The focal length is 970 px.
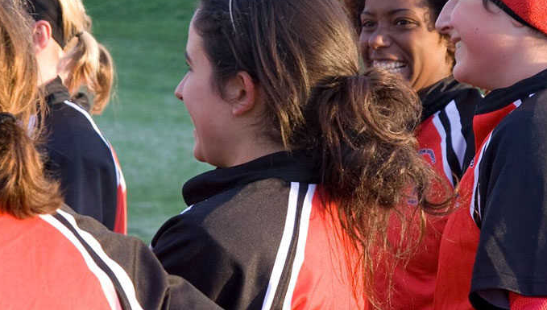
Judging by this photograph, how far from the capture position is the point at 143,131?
1668cm

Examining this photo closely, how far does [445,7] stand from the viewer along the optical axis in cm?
249

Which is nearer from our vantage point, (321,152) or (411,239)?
(321,152)

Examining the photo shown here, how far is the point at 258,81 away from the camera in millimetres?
2177

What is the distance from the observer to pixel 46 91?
3261 mm

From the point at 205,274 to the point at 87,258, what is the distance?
33cm

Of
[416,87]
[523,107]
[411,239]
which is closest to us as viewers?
[523,107]

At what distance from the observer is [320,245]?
6.77ft

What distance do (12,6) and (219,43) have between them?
1.84ft

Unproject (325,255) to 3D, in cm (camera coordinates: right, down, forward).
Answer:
(11, 22, 207)

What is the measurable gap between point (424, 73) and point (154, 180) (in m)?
9.20

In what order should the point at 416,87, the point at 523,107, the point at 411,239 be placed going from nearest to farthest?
the point at 523,107, the point at 411,239, the point at 416,87

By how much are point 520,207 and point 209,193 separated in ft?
2.22

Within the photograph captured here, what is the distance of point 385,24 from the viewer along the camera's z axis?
3.40 metres

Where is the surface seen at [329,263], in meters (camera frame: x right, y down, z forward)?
(0.12, 0.23, 2.08)

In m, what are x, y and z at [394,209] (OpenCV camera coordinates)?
(0.28, 0.13, 2.20)

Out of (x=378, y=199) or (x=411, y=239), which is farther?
(x=411, y=239)

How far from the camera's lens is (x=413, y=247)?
265cm

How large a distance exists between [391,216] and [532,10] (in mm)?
652

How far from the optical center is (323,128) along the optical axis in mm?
2123

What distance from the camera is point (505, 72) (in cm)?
231

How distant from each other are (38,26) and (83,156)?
1.72ft

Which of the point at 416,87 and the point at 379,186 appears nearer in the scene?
the point at 379,186
